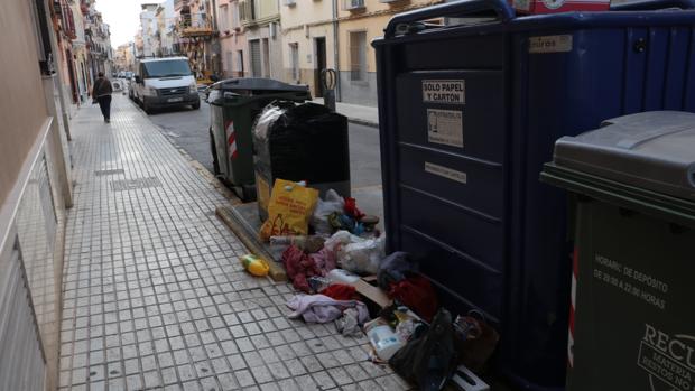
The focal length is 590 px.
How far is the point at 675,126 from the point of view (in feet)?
7.20

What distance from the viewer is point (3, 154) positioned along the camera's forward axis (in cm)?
304

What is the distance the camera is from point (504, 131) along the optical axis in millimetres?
3014

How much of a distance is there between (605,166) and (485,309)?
4.97 ft

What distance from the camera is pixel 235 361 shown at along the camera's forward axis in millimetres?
3672

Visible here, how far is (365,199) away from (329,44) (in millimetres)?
19207

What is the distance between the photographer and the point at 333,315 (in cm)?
412

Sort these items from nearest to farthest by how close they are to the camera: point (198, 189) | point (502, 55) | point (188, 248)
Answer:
point (502, 55) < point (188, 248) < point (198, 189)

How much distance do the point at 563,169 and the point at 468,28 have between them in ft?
3.83

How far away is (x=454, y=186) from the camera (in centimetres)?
354

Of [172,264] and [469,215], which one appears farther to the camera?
[172,264]

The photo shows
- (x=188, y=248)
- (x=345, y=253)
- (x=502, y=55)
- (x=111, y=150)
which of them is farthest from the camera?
(x=111, y=150)

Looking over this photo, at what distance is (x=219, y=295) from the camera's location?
4.70 m

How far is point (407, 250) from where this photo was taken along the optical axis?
427 cm

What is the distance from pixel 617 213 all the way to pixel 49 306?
3.45 metres

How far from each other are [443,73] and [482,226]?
931 mm

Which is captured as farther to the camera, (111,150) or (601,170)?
(111,150)

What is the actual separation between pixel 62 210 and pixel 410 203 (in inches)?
184

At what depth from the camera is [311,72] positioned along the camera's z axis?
28.2 metres

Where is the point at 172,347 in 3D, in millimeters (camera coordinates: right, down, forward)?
(-1160, 1008, 3879)

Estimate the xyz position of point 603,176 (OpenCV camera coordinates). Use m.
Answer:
(0.93, -0.07, 2.12)

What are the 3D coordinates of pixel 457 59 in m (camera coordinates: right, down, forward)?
(0.63, -0.77, 3.33)

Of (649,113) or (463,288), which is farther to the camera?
(463,288)
